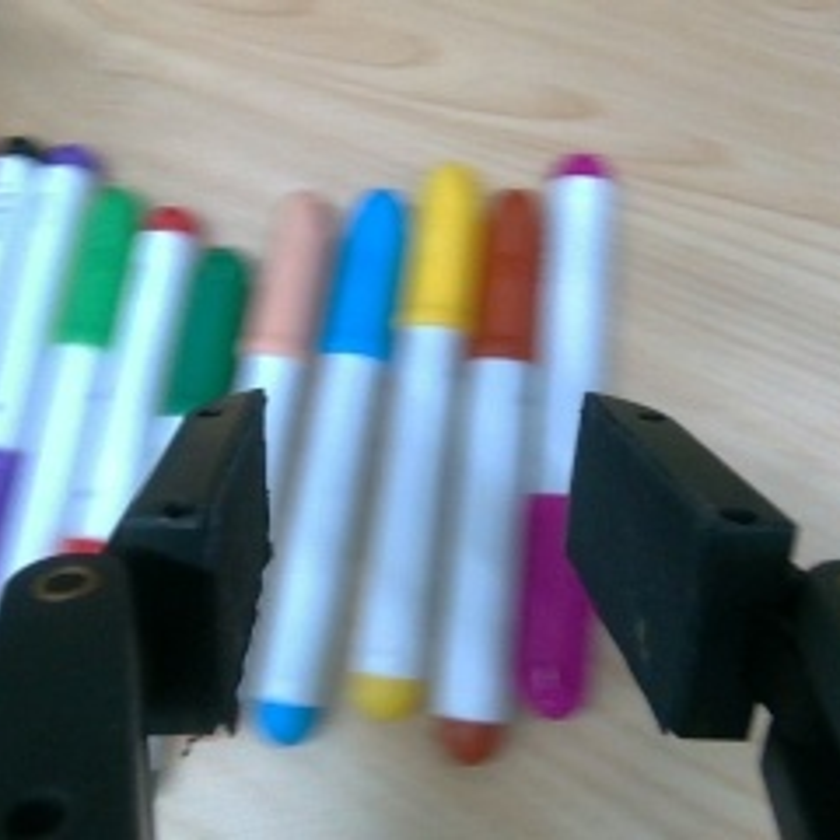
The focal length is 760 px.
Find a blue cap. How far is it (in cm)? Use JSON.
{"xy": [369, 267], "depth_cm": 19.0}
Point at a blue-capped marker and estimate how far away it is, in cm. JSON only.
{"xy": [306, 593], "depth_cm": 17.2}
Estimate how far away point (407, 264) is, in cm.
19.3
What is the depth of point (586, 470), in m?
0.102
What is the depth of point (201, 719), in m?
0.078
